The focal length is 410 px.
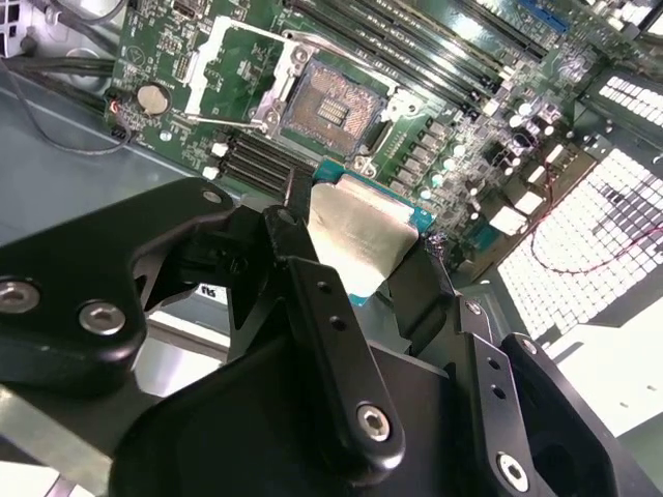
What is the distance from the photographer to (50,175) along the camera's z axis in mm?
238

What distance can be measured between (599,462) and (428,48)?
245 millimetres

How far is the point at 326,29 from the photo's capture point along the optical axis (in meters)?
0.254

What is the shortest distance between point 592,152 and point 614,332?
0.133 m

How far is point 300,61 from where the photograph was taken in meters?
0.262

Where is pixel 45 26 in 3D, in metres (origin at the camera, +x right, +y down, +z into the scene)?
(-0.193, -0.149, 0.276)

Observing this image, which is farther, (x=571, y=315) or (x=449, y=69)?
(x=449, y=69)

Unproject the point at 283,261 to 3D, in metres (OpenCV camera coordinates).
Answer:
(-0.010, 0.003, 0.092)

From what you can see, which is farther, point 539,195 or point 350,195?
point 539,195

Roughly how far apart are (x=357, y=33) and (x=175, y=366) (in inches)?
12.60

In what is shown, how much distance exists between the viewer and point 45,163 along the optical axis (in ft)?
0.802

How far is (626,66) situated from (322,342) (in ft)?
0.899

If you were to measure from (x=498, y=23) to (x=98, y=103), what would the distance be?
28.2 cm

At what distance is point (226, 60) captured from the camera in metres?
0.269

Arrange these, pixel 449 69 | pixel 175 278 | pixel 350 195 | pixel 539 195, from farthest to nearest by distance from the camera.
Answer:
pixel 539 195 > pixel 449 69 > pixel 350 195 > pixel 175 278

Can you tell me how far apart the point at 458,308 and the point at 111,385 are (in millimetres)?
90

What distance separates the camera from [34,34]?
27.9 centimetres

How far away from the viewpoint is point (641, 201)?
226 millimetres

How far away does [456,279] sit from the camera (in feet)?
1.134

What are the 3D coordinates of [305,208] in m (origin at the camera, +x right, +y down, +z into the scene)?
(-0.007, -0.011, 0.122)

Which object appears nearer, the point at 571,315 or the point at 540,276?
the point at 571,315

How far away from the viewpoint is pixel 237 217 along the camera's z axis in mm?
110

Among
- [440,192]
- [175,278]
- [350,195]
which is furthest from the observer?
[440,192]
